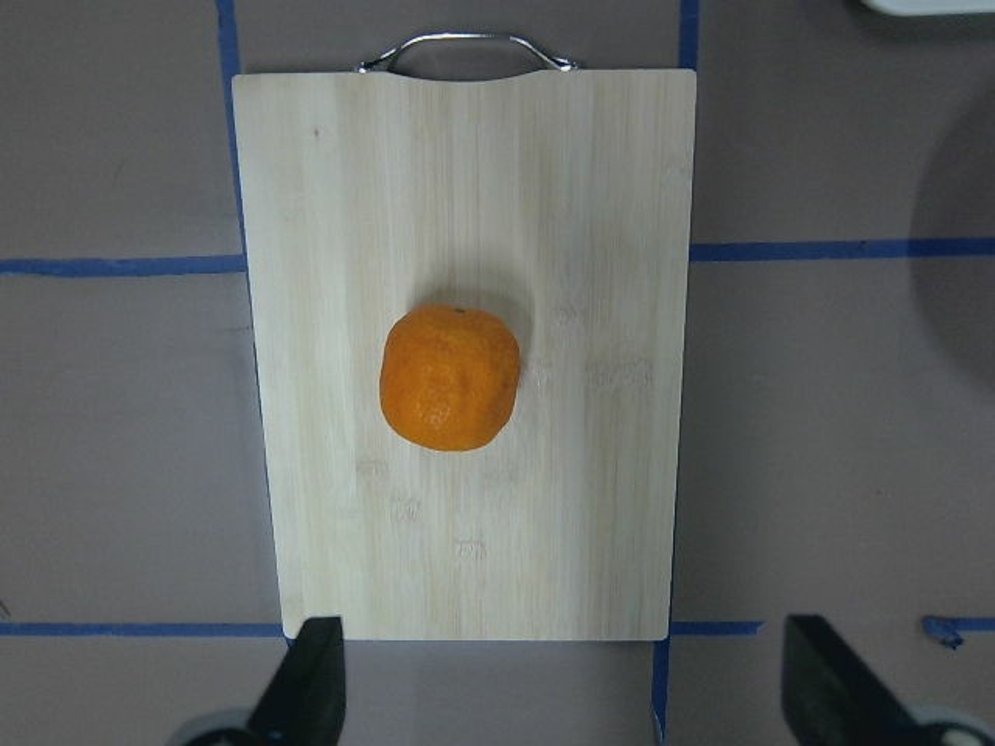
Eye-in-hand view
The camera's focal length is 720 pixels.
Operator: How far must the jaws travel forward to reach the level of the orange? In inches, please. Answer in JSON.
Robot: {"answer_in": 7.4}
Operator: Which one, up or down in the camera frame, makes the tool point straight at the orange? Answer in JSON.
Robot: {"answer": "up"}
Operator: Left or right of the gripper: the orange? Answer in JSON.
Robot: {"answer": "left"}
